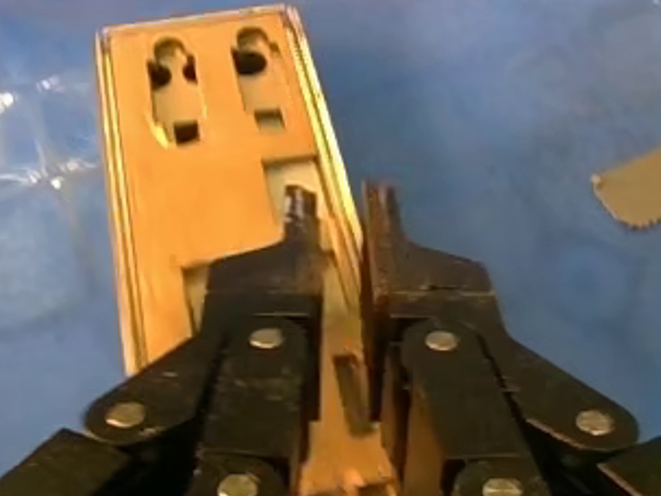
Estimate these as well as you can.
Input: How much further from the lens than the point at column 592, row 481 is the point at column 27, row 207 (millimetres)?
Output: 98 millimeters
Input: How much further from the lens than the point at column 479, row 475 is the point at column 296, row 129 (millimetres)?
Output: 90 millimeters
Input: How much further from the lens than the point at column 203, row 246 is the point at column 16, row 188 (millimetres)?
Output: 32 millimeters
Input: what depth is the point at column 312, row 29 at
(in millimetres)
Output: 235 millimeters
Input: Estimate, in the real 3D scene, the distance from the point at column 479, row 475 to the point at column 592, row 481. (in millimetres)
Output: 14 millimeters
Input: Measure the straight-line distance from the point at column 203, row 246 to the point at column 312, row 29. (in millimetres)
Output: 85 millimeters
